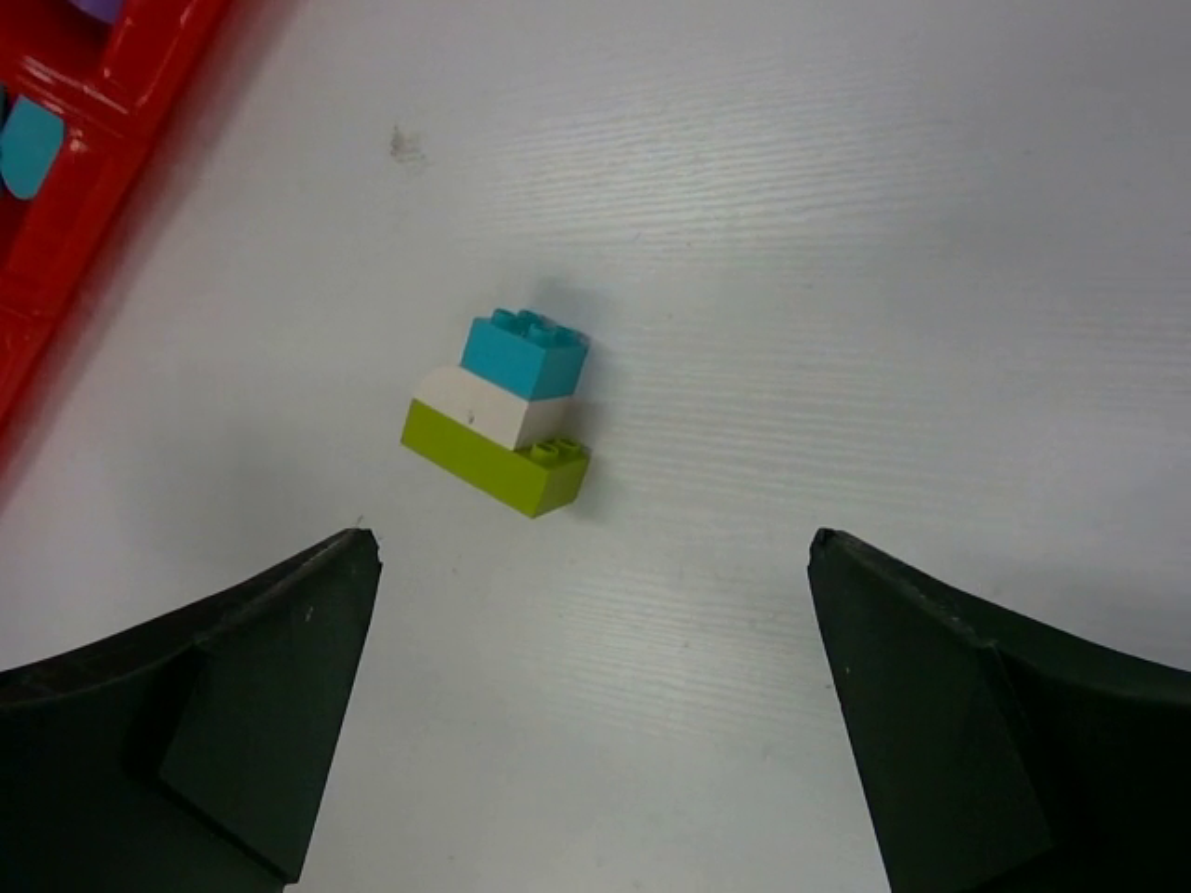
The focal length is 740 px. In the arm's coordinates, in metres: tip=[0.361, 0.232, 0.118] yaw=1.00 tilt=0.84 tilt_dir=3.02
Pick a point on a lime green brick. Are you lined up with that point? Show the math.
Lime green brick: pixel (535, 479)
Spot straight below the gripper: (742, 466)
Error right in the image: about -0.064 m
Error up in the image: about -0.003 m
Image right, in the arm's axes = (cos(yaw), sin(yaw)) = (cos(1.00), sin(1.00)) = (0.540, 0.841)
Image up, in the arm's axes = (-sin(yaw), cos(yaw)) = (-0.841, 0.540)
Move = error right * image right + error up * image up = -0.064 * (0.540, 0.841) + (-0.003) * (-0.841, 0.540) = (-0.032, -0.055) m
Goal = tip + move = (0.361, 0.232) + (-0.032, -0.055) = (0.329, 0.177) m
Distance to move = sqrt((-0.032)^2 + (-0.055)^2) = 0.064 m
Lined up (within 0.02 m)? 0.064 >= 0.02, so no
